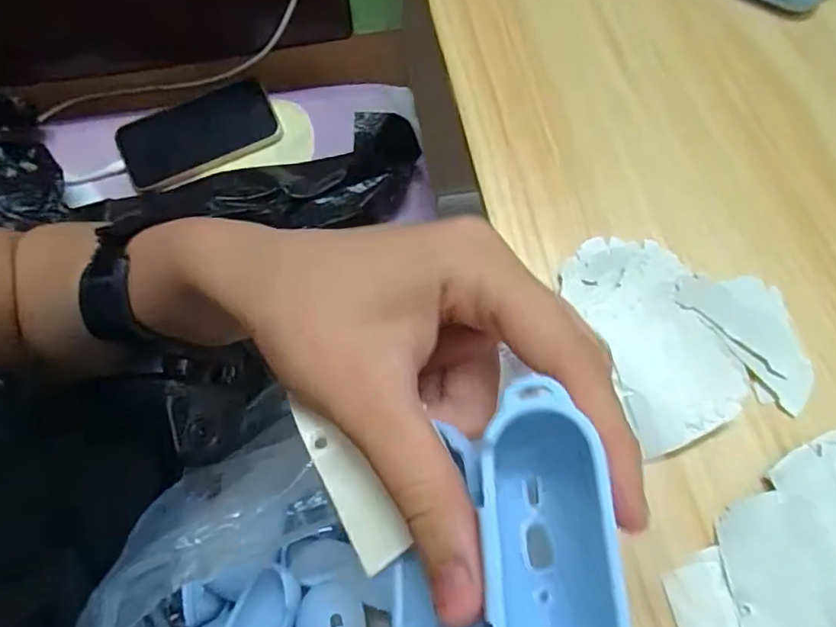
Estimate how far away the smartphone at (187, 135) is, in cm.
57.3
